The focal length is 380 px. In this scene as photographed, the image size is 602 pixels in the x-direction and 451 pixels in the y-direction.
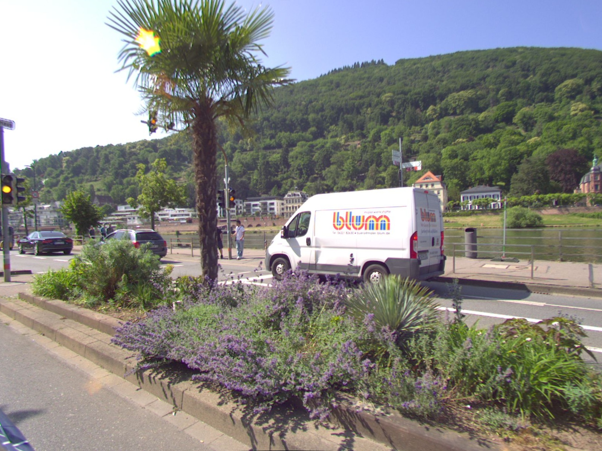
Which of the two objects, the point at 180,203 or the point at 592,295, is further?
the point at 180,203

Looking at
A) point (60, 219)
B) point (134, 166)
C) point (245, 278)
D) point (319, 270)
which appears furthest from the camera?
point (60, 219)

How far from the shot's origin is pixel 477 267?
475 inches

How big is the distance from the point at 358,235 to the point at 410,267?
143 centimetres

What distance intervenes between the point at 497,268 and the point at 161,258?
9.91m

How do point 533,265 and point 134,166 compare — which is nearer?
point 533,265

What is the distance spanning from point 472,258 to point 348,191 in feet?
23.3

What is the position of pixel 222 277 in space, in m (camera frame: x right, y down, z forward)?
(-2.44, 1.59, 11.60)

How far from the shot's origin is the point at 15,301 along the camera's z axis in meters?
6.96

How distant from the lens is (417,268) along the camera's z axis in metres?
8.30

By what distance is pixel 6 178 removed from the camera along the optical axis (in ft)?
35.0

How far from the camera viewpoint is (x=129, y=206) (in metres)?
25.2

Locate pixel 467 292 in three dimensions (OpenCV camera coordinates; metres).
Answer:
(3.90, 1.53, 8.99)

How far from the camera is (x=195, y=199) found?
4.84 m

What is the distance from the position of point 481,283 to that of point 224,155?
1183 centimetres

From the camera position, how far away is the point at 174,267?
629 centimetres

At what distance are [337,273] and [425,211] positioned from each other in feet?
8.52

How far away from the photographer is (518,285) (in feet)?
31.4

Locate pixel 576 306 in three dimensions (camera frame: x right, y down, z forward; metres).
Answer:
(5.20, 1.49, 7.30)

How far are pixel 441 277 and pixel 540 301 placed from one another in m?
1.98

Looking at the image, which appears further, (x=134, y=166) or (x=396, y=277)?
(x=134, y=166)

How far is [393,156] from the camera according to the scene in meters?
15.2

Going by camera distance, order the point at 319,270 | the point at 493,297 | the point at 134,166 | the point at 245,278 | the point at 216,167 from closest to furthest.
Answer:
the point at 216,167
the point at 493,297
the point at 319,270
the point at 245,278
the point at 134,166
